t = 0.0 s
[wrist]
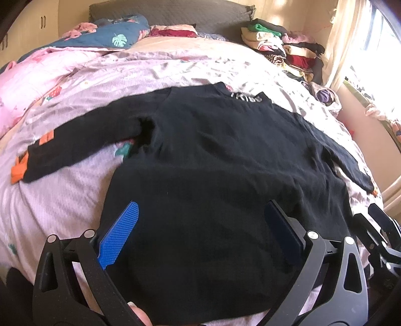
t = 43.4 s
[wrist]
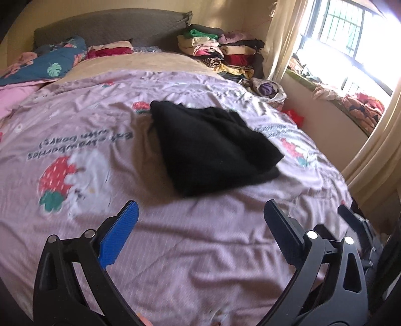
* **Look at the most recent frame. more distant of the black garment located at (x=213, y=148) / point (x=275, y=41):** point (x=275, y=41)
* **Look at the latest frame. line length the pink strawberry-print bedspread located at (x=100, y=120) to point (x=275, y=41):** 1.944 meters
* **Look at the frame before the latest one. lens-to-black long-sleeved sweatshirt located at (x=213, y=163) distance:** 0.215 meters
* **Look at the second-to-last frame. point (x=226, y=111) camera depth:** 0.303 meters
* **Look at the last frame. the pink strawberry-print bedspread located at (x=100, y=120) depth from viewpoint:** 0.303 meters
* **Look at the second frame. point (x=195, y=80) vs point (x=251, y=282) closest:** point (x=251, y=282)
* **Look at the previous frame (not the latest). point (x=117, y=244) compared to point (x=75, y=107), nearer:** point (x=117, y=244)
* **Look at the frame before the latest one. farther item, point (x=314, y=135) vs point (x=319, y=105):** point (x=319, y=105)
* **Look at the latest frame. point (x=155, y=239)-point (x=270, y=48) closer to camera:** point (x=155, y=239)
